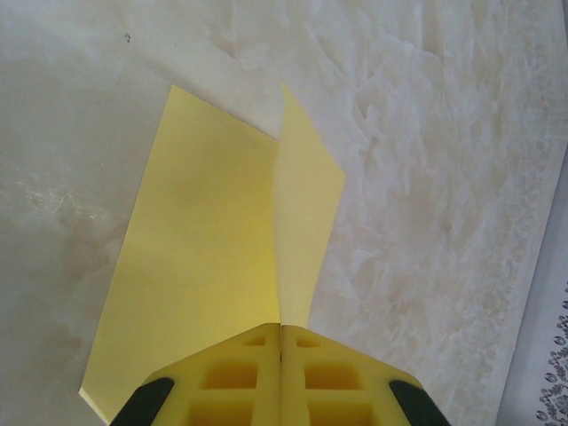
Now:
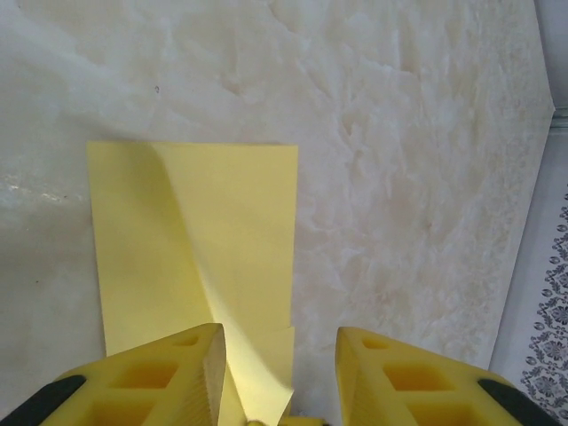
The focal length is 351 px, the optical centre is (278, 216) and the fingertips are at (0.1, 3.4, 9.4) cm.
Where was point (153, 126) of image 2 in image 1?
[122, 83]
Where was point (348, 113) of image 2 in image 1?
[363, 92]
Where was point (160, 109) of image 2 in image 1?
[132, 62]
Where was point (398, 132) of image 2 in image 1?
[418, 120]
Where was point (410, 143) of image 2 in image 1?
[431, 134]
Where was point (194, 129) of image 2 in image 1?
[178, 90]
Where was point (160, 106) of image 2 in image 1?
[132, 58]
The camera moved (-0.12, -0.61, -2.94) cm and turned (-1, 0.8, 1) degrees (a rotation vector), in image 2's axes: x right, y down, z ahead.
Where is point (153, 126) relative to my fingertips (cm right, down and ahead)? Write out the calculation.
Same point in image 1: (122, 83)
Lens distortion: small
Without the rotation = (122, 83) rotated by (1, -0.8, -1) degrees = (113, 78)
Shift in y = 78 - 126 = -48 px
Pixels from centre = 78 - 216 = -138 px
Depth = (focal length · move down - pixels from centre · move ahead) / shift = (351 · (-0.61) - (-138) · (-2.94)) / (-48) = (-214.11 - 405.72) / (-48) = -619.83 / (-48) = 12.9 cm
Right of the camera = (x - centre x) · depth / focal length = (153 - 278) · 12.9 / 351 = -4.6 cm
Down from the camera = (y - centre y) · depth / focal length = (126 - 216) · 12.9 / 351 = -3.3 cm
Offset = (right, down, depth) - fingertips = (-4.6, -3.3, 12.9) - (0.1, 3.4, 9.4) = (-4.7, -6.7, 3.5) cm
Between the fingers? no
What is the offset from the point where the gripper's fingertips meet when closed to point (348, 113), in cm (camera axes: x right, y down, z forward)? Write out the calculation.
Same point in image 1: (363, 92)
Lens distortion: small
Without the rotation = (363, 92) rotated by (1, -0.8, -1) degrees = (356, 84)
Shift in y = 84 - 113 = -29 px
Pixels from centre = 84 - 216 = -132 px
Depth = (focal length · move down - pixels from centre · move ahead) / shift = (351 · (-0.61) - (-132) · (-2.94)) / (-29) = (-214.11 - 388.08) / (-29) = -602.19 / (-29) = 20.8 cm
Right of the camera = (x - centre x) · depth / focal length = (348 - 278) · 20.8 / 351 = 4.1 cm
Down from the camera = (y - centre y) · depth / focal length = (113 - 216) · 20.8 / 351 = -6.1 cm
Offset = (right, down, depth) - fingertips = (4.1, -6.1, 20.8) - (0.1, 3.4, 9.4) = (4.0, -9.5, 11.4) cm
Between the fingers? no
